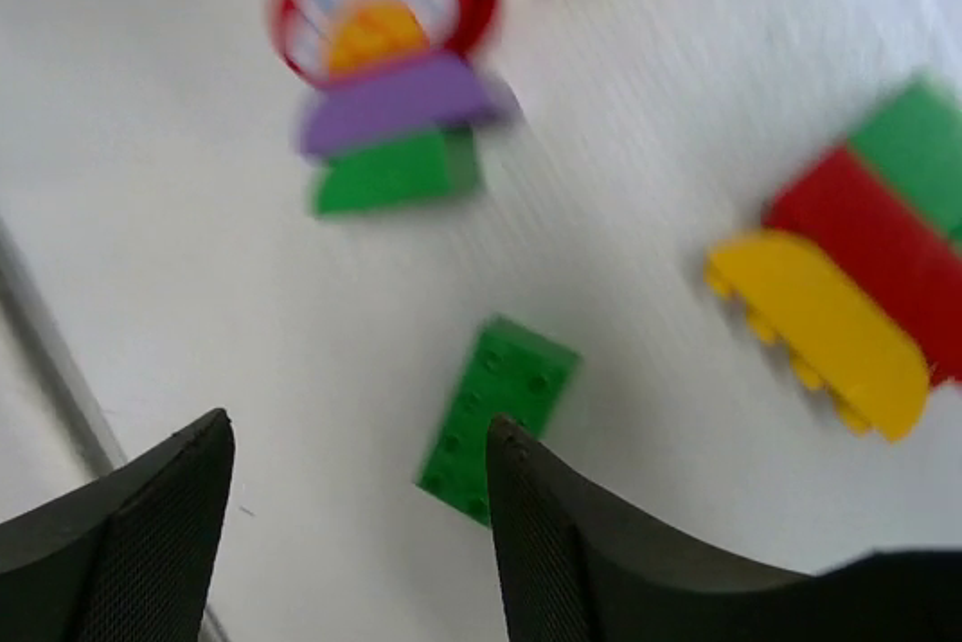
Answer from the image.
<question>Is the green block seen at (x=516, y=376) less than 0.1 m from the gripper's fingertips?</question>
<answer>Yes</answer>
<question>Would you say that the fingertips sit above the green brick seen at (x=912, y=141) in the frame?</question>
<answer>No</answer>
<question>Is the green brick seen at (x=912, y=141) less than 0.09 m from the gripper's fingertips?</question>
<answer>No</answer>
